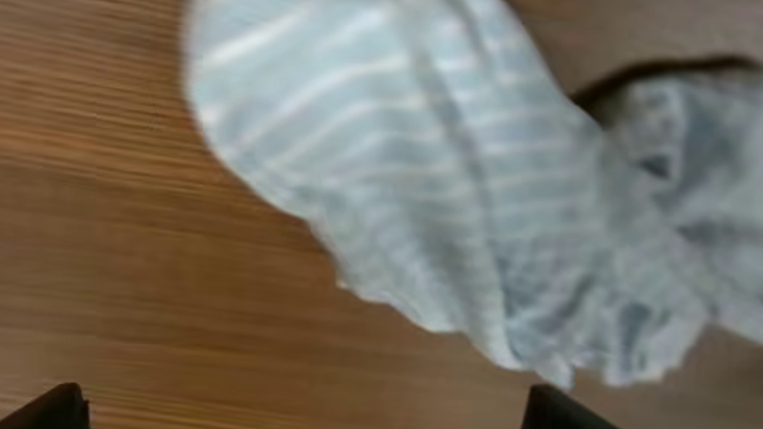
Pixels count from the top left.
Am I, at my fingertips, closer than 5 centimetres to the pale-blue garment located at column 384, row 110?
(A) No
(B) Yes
A
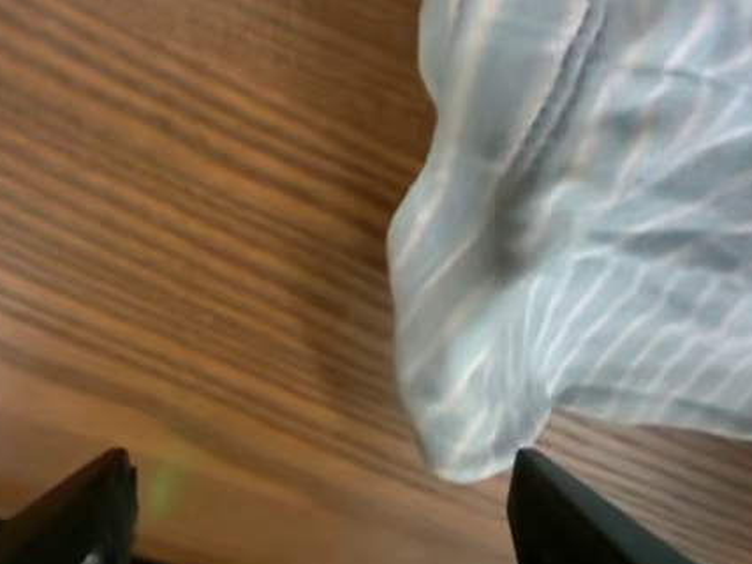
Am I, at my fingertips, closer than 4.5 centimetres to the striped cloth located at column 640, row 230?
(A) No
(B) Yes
A
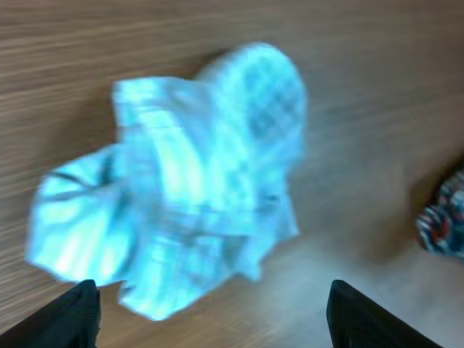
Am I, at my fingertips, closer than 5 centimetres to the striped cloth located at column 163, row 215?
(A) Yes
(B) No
B
